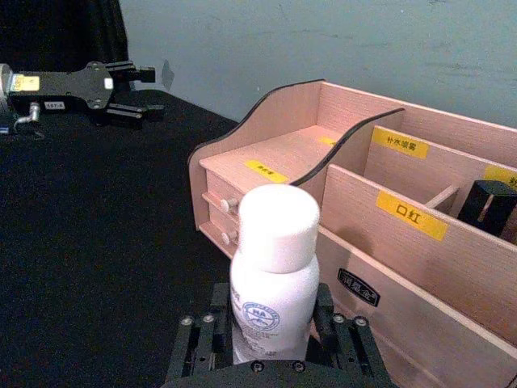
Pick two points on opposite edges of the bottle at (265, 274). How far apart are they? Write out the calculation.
Actual size ≈ 3.8 cm
Endpoints: (230, 274), (318, 274)
Apparent size = 318 - 230 = 88 px
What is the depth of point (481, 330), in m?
0.149
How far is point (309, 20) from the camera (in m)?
0.453
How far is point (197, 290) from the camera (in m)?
0.279
